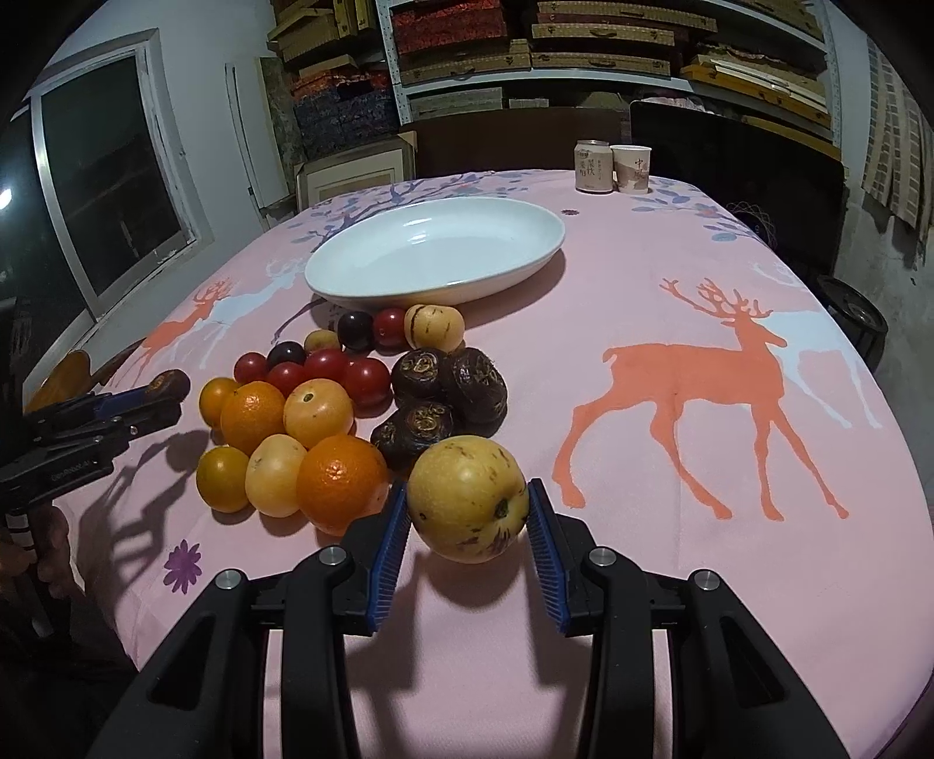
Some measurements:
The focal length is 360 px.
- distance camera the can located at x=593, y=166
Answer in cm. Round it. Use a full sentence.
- The range from the camera to the can located at x=593, y=166 is 47 cm.
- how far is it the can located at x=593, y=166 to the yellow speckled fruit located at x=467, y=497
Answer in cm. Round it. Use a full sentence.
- A string stretched from the can located at x=593, y=166 to the yellow speckled fruit located at x=467, y=497 would measure 58 cm.
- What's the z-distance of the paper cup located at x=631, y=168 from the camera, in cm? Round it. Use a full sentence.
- The depth of the paper cup located at x=631, y=168 is 46 cm.
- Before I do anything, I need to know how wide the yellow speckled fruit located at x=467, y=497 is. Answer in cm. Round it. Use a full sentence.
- To fit around the yellow speckled fruit located at x=467, y=497, the fingers should spread 4 cm.
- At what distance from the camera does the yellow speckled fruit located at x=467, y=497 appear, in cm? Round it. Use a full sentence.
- Relative to the camera, the yellow speckled fruit located at x=467, y=497 sits at a depth of 10 cm.
